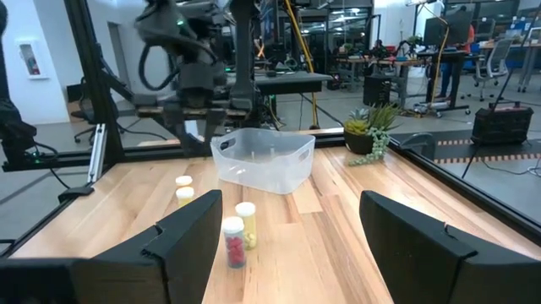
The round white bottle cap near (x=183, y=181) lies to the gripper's left.
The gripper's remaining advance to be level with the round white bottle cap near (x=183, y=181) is 318 millimetres.
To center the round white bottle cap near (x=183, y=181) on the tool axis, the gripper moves 154 millimetres to the left and 148 millimetres down.
